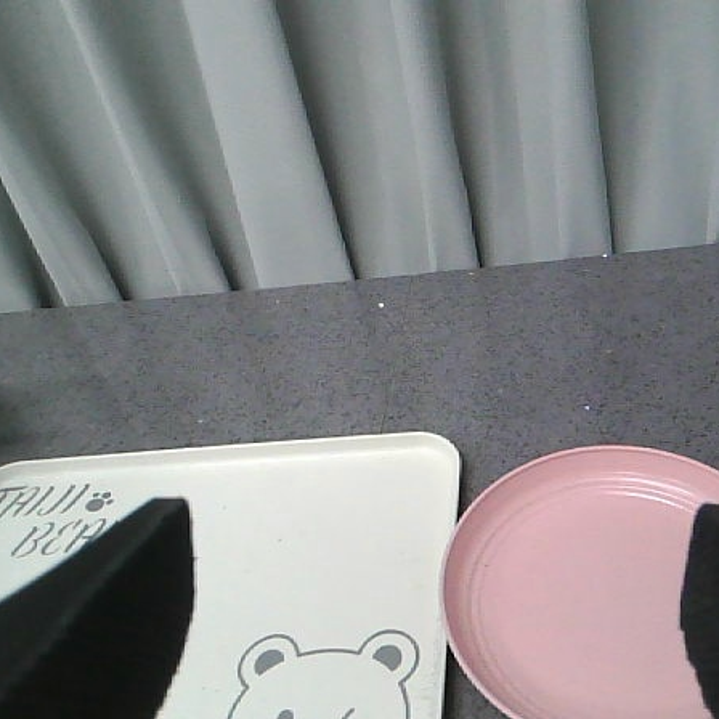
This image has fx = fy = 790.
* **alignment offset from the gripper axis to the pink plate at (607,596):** Right: 95 millimetres and down: 216 millimetres
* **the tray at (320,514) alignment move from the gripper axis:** Left: 81 millimetres and down: 221 millimetres
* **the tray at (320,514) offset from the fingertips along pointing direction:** 366 millimetres
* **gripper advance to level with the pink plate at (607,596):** 271 millimetres
